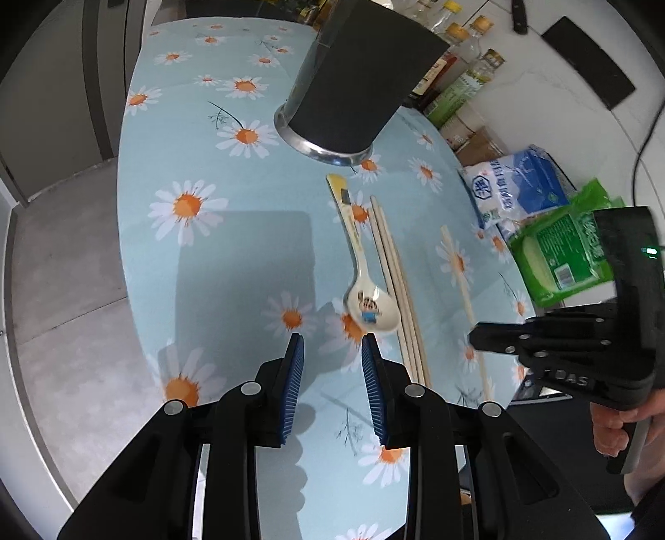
Find the distance between the cream ceramic spoon located at (367, 301) and the camera. Answer: 0.202 metres
How far is the black cylindrical utensil holder located at (358, 82) from where the picture was taken? Answer: 0.170 metres
From where the camera sits, does pixel (467, 409) lie nearer than the raised chopstick located at (457, 266)? Answer: Yep
Order pixel (165, 370) and pixel (437, 230) by distance to the camera: which is closest? Answer: Pixel (165, 370)
Between the cream ceramic spoon located at (367, 301) and the raised chopstick located at (457, 266), how far is it? Answer: 0.138 metres
Is distance camera to pixel (195, 127) smaller than 0.4 metres? Answer: Yep
Tell me the distance from the viewpoint to pixel (494, 282). Answer: 0.298 metres
